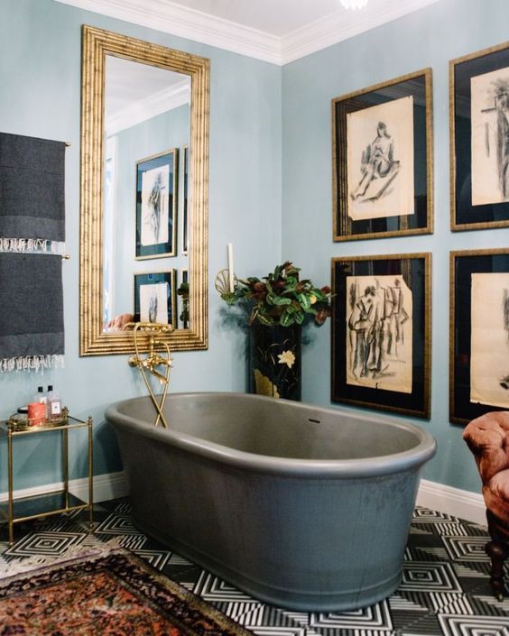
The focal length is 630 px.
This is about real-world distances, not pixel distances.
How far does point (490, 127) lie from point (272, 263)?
5.39 feet

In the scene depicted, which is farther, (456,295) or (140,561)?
(456,295)

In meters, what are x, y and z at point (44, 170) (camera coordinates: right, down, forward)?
(-1.04, -0.73, 3.10)

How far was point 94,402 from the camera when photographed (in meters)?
3.38

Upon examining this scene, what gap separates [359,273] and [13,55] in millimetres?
2131

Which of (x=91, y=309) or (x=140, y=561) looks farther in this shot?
(x=91, y=309)

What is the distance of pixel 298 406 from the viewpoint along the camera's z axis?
3244mm

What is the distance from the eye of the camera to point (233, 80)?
155 inches

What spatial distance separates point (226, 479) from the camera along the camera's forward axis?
7.44 feet

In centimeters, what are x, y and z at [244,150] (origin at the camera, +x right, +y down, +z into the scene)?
(-7, -107, 399)

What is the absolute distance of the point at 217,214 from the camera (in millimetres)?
3879

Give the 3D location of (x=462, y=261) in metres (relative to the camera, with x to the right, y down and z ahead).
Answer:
(1.02, -0.28, 3.08)

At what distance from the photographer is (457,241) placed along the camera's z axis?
3107mm

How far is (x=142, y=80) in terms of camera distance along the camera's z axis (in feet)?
11.6

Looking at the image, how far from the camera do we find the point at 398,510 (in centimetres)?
219

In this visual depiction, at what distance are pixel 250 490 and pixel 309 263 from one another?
204 cm

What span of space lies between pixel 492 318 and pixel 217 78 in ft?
7.20

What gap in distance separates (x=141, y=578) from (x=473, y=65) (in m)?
2.75

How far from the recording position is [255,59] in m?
4.01

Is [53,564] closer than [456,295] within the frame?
Yes

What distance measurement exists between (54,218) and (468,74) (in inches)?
84.7
